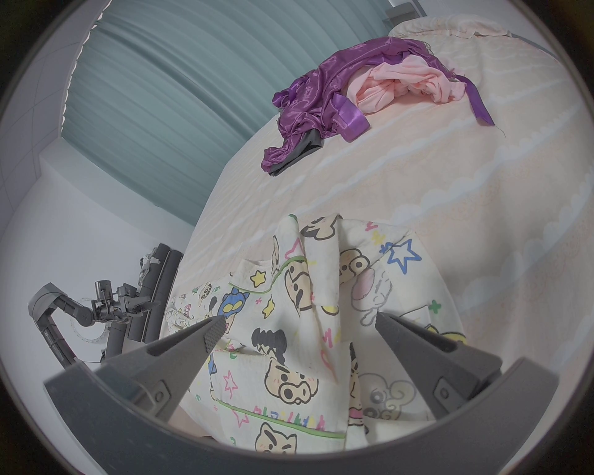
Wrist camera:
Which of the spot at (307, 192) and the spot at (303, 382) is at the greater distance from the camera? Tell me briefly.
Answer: It's the spot at (307, 192).
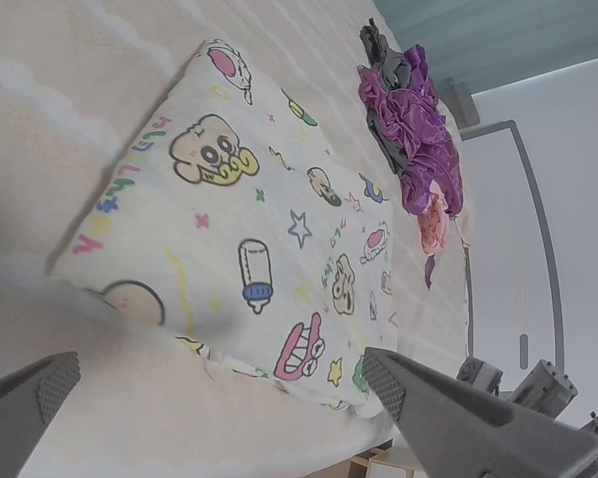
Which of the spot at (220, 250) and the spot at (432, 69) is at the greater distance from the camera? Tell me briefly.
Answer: It's the spot at (432, 69).
